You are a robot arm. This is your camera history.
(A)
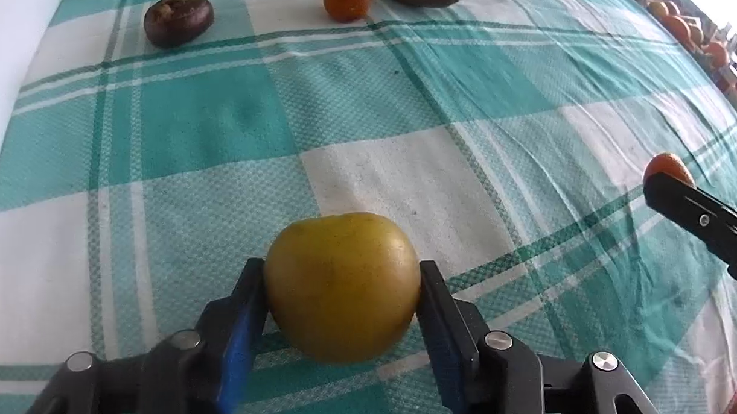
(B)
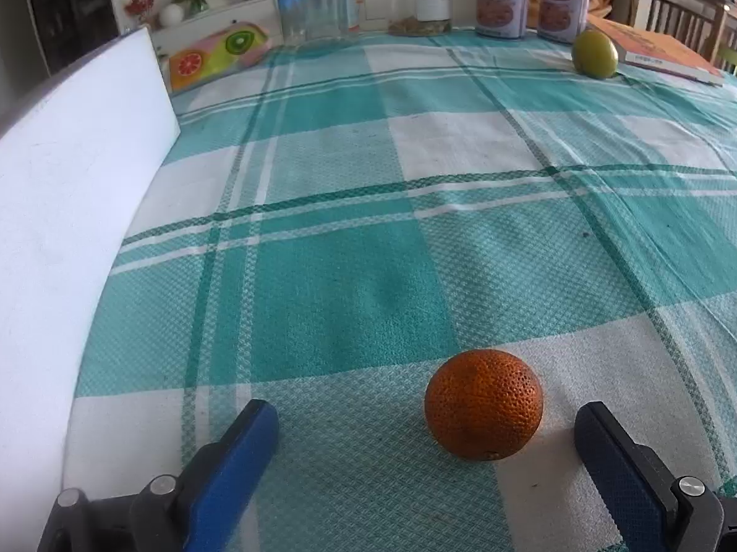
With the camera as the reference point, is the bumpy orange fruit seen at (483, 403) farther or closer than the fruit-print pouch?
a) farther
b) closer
b)
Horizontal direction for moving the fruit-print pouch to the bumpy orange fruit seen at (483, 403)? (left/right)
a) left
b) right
b)
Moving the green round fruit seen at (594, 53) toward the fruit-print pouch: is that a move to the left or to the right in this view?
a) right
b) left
b)
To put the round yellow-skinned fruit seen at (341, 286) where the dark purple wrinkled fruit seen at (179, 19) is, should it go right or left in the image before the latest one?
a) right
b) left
b)
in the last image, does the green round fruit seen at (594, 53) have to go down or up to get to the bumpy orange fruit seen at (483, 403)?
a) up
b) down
b)
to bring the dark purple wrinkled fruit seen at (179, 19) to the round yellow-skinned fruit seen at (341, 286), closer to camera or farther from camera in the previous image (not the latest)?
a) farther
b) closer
b)
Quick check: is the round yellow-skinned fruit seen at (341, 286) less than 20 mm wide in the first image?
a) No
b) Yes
a)
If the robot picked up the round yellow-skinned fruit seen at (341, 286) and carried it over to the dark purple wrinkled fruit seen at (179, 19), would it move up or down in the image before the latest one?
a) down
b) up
b)
